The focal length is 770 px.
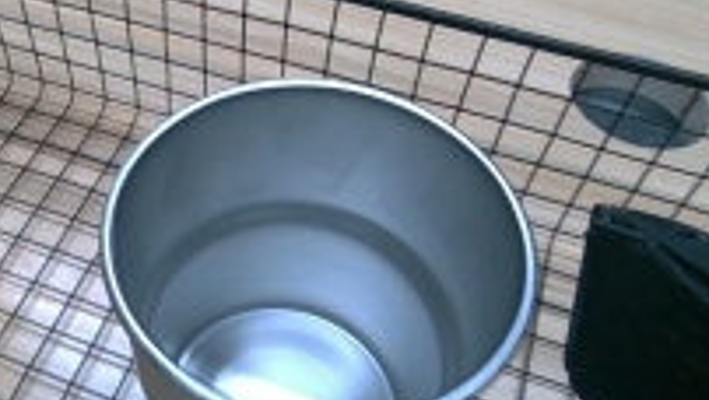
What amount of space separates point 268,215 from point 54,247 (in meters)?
0.08

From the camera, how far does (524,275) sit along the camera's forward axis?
142mm

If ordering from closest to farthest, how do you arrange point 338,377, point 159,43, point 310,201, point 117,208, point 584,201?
1. point 117,208
2. point 310,201
3. point 338,377
4. point 584,201
5. point 159,43

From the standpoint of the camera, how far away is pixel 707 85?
201 mm

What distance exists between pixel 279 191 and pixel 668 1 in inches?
9.03

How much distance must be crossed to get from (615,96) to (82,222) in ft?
0.66

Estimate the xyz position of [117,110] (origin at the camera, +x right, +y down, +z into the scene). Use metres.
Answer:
(-0.086, -0.033, 0.268)

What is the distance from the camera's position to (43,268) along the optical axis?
22.2 cm

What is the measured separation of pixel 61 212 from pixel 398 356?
0.380 feet

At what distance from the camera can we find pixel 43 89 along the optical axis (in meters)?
0.27

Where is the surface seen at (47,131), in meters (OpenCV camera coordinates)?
(-0.109, -0.025, 0.257)

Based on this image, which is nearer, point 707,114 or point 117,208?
point 117,208

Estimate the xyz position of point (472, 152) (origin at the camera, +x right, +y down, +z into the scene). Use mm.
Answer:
(22, -9, 159)

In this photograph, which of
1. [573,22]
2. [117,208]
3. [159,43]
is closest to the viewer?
[117,208]

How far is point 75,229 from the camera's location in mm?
233

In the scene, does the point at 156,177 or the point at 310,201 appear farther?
the point at 310,201

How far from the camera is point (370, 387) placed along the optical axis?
212 mm

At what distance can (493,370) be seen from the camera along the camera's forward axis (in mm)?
126

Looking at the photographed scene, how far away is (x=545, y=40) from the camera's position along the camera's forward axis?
0.20 metres

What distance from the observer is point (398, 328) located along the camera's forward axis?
20.4 centimetres

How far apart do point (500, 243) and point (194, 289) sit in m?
0.08

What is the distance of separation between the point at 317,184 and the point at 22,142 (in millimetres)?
127
